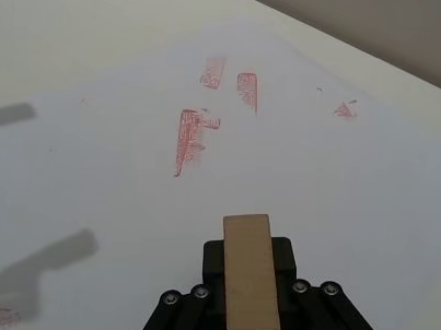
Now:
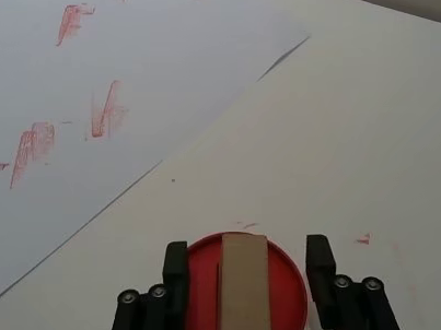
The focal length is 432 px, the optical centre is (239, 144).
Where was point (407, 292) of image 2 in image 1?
out of view
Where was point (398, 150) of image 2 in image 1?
out of view
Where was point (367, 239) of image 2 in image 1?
out of view
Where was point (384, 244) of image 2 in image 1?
out of view
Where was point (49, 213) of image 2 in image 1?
out of view
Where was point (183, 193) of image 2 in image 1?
out of view
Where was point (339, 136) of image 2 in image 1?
out of view
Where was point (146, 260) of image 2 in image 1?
out of view
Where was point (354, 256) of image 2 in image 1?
out of view
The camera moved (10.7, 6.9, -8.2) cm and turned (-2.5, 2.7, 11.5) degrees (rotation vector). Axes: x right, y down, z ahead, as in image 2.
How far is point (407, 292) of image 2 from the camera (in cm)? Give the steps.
Same point in image 1: out of view, so can't triangulate
Estimated depth ≈ 21.4 cm
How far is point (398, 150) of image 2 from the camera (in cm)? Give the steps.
Same point in image 1: out of view, so can't triangulate
Estimated depth ≈ 27.1 cm
